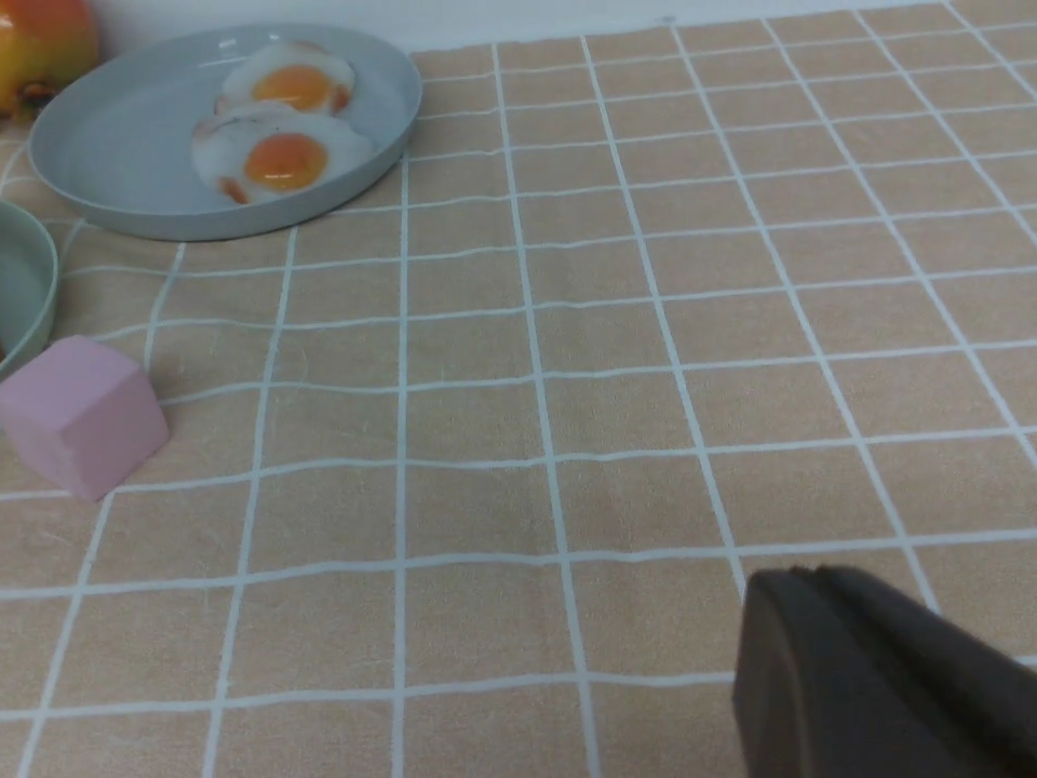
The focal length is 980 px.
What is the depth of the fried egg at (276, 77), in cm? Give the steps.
Physical span: about 7.0 cm
Endpoints: (226, 77), (355, 78)
Span in the image = sqrt((355 - 226)^2 + (78 - 77)^2) = 129 px
Depth = focal length * physical span / span in the image = 980 * 7.0 / 129 = 53.2 cm
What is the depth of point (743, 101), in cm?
46.5
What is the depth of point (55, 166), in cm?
45.7
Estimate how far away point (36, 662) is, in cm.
27.5
